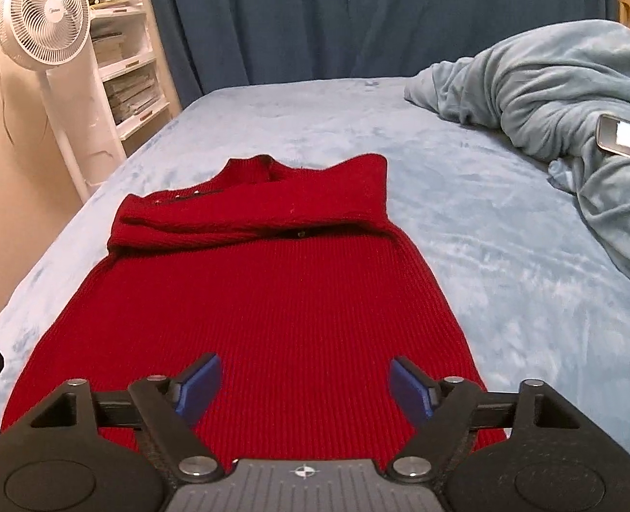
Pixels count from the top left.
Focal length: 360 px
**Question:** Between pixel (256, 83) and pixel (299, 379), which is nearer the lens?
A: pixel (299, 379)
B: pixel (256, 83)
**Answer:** A: pixel (299, 379)

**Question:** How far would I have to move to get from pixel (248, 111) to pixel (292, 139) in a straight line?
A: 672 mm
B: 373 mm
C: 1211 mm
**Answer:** B: 373 mm

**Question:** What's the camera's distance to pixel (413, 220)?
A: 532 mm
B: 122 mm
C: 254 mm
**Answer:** A: 532 mm

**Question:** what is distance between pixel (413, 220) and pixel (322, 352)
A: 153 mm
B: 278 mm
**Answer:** B: 278 mm

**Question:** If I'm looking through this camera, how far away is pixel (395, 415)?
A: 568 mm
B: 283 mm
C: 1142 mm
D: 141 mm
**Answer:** B: 283 mm

